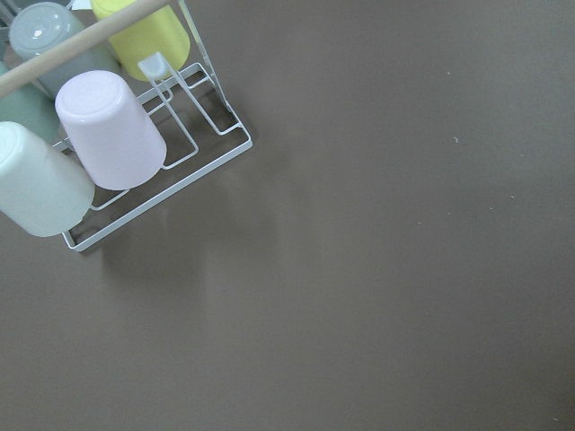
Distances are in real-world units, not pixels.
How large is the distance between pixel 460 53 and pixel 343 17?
14.8 cm

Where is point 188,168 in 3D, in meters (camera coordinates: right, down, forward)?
(-0.113, -0.056, 0.474)

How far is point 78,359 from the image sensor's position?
0.423 m

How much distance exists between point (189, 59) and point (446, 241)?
0.376 m

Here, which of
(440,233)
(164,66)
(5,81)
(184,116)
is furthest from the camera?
(184,116)

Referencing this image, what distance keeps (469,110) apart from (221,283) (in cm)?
33.1

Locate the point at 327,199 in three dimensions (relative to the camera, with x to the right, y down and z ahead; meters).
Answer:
(0.043, -0.020, 0.450)

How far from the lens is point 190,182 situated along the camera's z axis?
1.544 ft

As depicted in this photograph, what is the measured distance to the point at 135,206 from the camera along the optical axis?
1.530 ft

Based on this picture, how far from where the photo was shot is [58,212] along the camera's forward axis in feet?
1.195

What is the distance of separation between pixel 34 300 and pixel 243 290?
227 mm

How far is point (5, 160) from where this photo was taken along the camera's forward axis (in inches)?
12.45

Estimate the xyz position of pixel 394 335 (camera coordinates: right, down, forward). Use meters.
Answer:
(0.103, 0.113, 0.401)

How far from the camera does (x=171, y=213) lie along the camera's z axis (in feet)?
1.520

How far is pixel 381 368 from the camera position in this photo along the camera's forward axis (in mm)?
393

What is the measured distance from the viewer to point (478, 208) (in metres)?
0.431

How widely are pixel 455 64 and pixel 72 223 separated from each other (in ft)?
1.459

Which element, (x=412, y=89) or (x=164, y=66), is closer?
(x=164, y=66)

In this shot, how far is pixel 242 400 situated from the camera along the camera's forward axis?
1.299ft

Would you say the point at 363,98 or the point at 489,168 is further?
the point at 363,98

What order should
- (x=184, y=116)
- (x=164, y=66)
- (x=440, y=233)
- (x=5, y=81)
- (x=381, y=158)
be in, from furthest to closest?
(x=184, y=116)
(x=381, y=158)
(x=440, y=233)
(x=164, y=66)
(x=5, y=81)

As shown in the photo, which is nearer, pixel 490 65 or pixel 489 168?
pixel 489 168

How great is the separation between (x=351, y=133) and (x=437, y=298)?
0.657 feet
